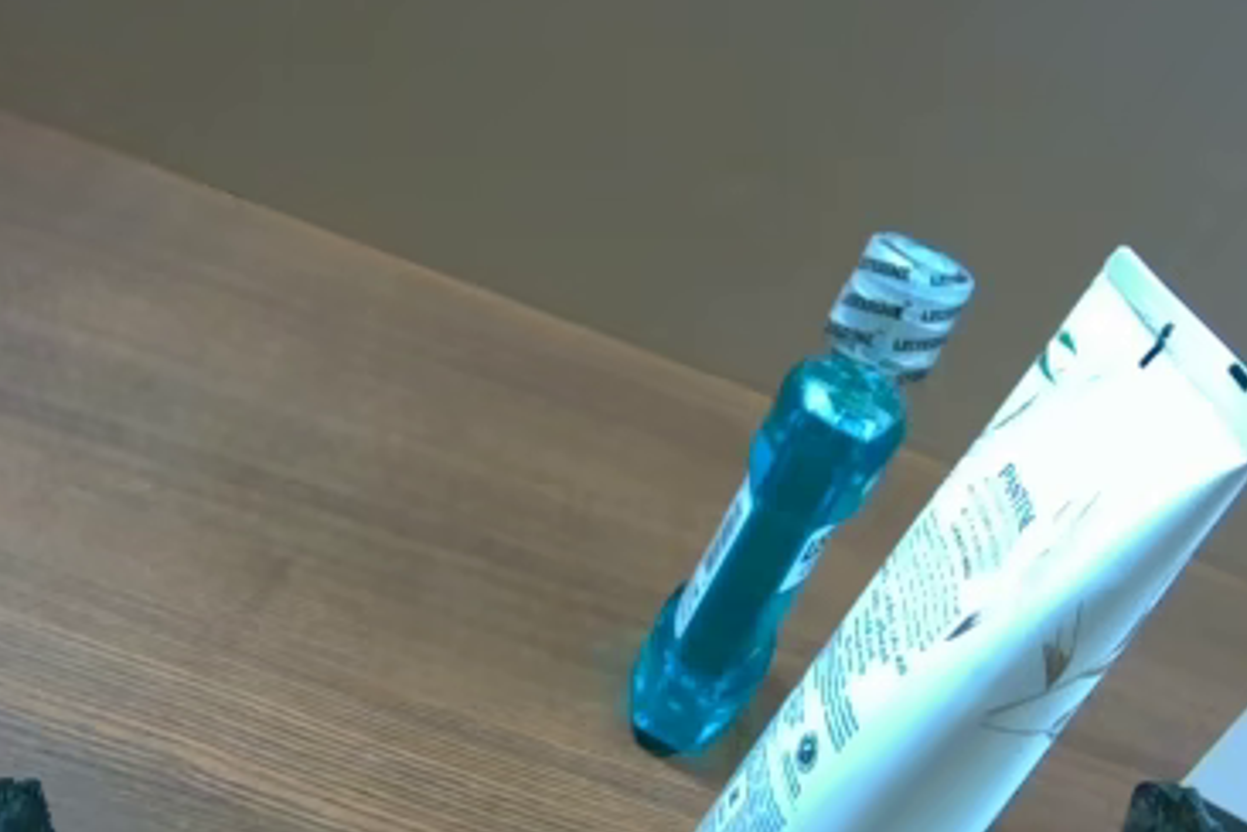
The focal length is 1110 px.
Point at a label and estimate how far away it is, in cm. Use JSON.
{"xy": [741, 506], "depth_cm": 33.2}
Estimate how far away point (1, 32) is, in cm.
58.5
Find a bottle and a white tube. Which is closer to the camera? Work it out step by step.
Bottle: pixel (833, 431), depth ≈ 30.3 cm
White tube: pixel (1081, 499), depth ≈ 17.3 cm
Depths: 17.3 < 30.3
Answer: white tube
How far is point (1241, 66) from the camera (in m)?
0.53
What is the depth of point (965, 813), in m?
0.19
